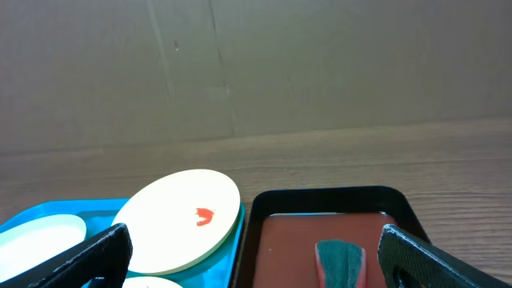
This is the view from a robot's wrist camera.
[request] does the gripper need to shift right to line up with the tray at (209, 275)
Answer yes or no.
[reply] no
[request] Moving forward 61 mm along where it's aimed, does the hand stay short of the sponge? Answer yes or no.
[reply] yes
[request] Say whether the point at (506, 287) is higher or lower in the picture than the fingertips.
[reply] lower
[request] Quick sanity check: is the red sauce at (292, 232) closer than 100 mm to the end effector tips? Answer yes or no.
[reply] no
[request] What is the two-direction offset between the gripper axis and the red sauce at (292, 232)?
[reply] right by 48 mm and down by 172 mm
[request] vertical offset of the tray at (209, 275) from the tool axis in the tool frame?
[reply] down by 191 mm
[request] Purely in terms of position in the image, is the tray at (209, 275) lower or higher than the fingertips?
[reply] lower
